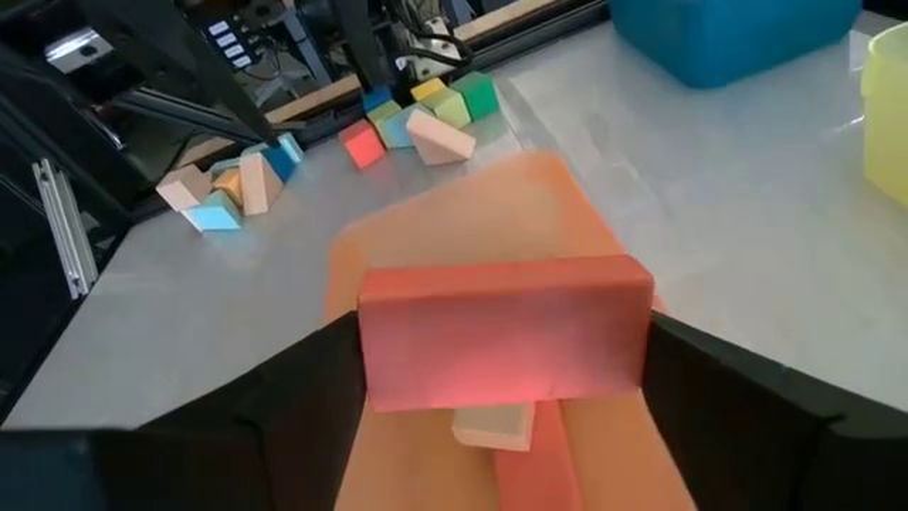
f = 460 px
Operator: How far should the jaws open to grab the red-orange oblong block? In m, please. No need to be exact.
Robot: About 0.03 m
Operator: How far away does the red-orange oblong block sit from the point where this was shot? In m, please. No need to be exact.
Robot: About 0.09 m
Operator: How long is the red-orange oblong block from one end to the other? In m, please. No need to be exact.
Robot: About 0.06 m
